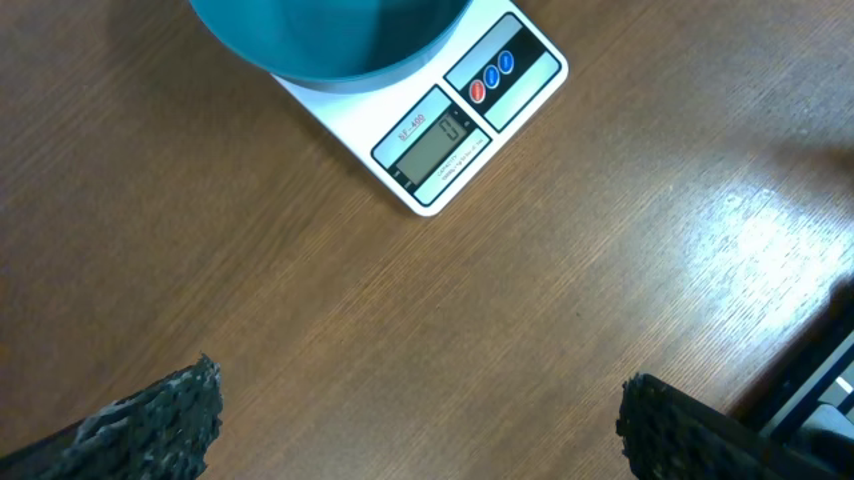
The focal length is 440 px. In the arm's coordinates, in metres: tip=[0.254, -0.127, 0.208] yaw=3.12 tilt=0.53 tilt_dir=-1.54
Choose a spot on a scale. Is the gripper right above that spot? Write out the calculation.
Scale: at (424, 127)
Where the gripper would land: (435, 310)
Offset right in the picture: about -0.008 m
Offset up in the picture: about 0.127 m
Picture right, in the arm's axes = (cos(yaw), sin(yaw)) = (cos(3.12), sin(3.12)) = (-1.000, 0.022)
Picture up, in the arm's axes = (-sin(yaw), cos(yaw)) = (-0.022, -1.000)
Move = offset right * picture right + offset up * picture up = -0.008 * (-1.000, 0.022) + 0.127 * (-0.022, -1.000) = (0.005, -0.127) m
Target = tip + move = (0.254, -0.127) + (0.005, -0.127) = (0.259, -0.254) m
Distance to move = sqrt(0.005^2 + (-0.127)^2) = 0.127 m
Lined up (within 0.02 m)? 0.127 >= 0.02, so no
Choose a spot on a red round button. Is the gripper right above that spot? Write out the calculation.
Red round button: at (478, 88)
Where the gripper would land: (435, 310)
Offset right in the picture: about 0.029 m
Offset up in the picture: about 0.155 m
Picture right, in the arm's axes = (cos(yaw), sin(yaw)) = (cos(3.12), sin(3.12)) = (-1.000, 0.022)
Picture up, in the arm's axes = (-sin(yaw), cos(yaw)) = (-0.022, -1.000)
Move = offset right * picture right + offset up * picture up = 0.029 * (-1.000, 0.022) + 0.155 * (-0.022, -1.000) = (-0.032, -0.154) m
Target = tip + move = (0.254, -0.127) + (-0.032, -0.154) = (0.222, -0.281) m
Distance to move = sqrt((-0.032)^2 + (-0.154)^2) = 0.157 m
Lined up (within 0.02 m)? 0.157 >= 0.02, so no
